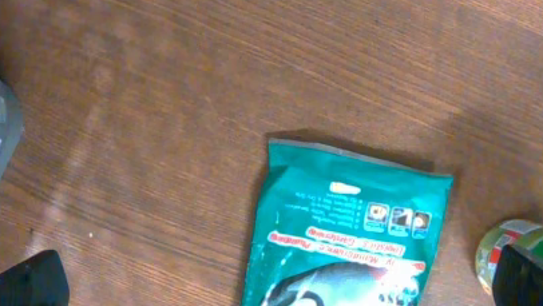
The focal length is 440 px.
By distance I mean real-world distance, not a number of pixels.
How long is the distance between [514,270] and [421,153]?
261 millimetres

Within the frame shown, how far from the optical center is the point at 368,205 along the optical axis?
313 millimetres

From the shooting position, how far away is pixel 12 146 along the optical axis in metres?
0.324

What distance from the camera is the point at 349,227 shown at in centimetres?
31.5

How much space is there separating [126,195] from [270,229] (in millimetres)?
113

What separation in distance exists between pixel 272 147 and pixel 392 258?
0.118 metres

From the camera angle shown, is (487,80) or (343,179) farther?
(487,80)

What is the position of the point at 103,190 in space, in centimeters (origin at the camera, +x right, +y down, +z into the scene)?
(-12.7, 2.8, 33.5)

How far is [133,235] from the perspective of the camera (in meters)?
0.335

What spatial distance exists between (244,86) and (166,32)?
7.4cm

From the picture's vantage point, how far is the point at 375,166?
0.322 m

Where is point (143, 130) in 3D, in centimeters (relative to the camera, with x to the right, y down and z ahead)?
(-9.8, -1.8, 33.6)

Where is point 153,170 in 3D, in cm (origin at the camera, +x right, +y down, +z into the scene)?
(-9.0, 1.3, 33.6)

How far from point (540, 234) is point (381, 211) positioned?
0.345ft

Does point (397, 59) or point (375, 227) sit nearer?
point (375, 227)

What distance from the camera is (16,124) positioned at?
12.59 inches

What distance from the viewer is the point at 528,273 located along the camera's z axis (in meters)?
0.085

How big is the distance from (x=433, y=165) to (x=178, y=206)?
0.660 feet

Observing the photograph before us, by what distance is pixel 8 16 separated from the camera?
1.100ft

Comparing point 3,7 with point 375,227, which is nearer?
point 375,227

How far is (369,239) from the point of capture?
314 millimetres
